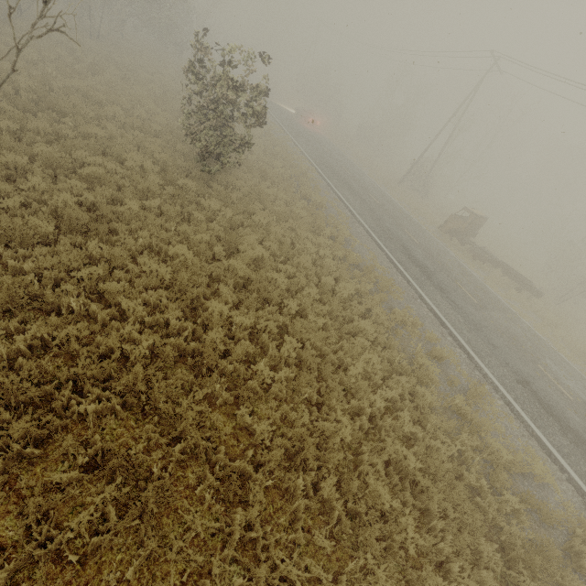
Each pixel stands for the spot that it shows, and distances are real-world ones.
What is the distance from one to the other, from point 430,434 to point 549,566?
2.85 metres

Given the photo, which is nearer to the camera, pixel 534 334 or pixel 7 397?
pixel 7 397

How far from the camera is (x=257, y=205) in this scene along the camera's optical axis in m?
12.4

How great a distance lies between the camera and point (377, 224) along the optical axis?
1709cm

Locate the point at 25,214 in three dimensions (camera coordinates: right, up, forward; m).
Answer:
(-5.81, 1.70, 6.36)

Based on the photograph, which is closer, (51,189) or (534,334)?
(51,189)

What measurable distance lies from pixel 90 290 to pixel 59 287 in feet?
1.79

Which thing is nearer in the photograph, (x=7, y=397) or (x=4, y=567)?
(x=4, y=567)

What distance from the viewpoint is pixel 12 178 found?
7852mm

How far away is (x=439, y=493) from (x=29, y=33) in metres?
11.3

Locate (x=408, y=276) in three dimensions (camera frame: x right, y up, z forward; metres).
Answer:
(5.28, 0.73, 13.35)

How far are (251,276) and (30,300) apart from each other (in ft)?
15.5

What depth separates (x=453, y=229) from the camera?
2142cm

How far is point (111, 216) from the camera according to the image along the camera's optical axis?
768cm

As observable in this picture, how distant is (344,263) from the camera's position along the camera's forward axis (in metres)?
11.9

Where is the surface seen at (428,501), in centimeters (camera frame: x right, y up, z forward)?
(261, -400, 563)

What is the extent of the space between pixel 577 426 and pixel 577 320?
48.0 feet

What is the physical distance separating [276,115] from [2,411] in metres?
34.5

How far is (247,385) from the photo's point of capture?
19.7ft

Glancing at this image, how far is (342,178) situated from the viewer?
72.6ft

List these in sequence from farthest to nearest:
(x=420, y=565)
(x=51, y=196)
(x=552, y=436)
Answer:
(x=552, y=436)
(x=51, y=196)
(x=420, y=565)

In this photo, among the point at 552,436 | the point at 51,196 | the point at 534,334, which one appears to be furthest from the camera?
the point at 534,334

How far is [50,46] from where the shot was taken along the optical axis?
644 inches
